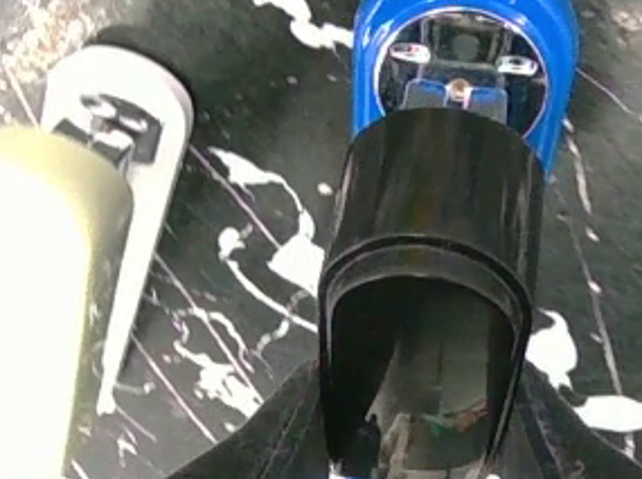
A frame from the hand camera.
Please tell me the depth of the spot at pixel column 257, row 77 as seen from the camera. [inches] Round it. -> ~7 in
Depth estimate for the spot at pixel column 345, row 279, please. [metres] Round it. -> ~0.11 m
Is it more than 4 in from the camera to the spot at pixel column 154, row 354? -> yes
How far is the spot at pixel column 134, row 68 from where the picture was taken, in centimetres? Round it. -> ~19 cm
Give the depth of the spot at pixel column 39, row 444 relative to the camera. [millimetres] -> ~206 mm
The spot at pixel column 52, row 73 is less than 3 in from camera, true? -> no
